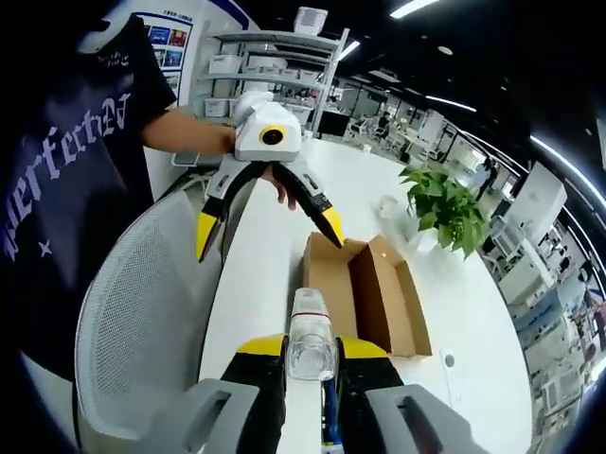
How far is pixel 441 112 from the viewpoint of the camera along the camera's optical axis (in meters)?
4.210

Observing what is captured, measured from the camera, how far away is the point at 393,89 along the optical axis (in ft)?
14.678

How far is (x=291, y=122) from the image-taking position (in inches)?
7.00

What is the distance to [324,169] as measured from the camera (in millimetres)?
1009

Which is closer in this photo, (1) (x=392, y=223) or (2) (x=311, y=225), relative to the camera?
(2) (x=311, y=225)

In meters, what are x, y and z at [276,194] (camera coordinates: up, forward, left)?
(0.184, 0.722, 0.136)

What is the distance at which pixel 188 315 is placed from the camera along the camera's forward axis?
0.319 metres

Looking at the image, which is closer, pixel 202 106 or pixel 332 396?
pixel 332 396

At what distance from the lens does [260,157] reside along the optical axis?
0.688ft

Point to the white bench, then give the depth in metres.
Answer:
[257, 283], 0.441 metres

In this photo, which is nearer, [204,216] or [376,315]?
[204,216]

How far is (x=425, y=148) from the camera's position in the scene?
15.846 ft

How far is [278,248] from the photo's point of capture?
53.5 centimetres

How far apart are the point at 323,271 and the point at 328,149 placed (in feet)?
3.569

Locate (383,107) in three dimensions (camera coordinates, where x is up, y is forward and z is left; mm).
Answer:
(4334, 4982, -2238)

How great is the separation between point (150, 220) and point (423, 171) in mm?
778

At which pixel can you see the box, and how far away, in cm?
(365,293), 45.0 cm

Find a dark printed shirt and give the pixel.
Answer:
[65,162]

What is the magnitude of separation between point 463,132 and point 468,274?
6.202m

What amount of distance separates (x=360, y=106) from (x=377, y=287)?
21.632 ft
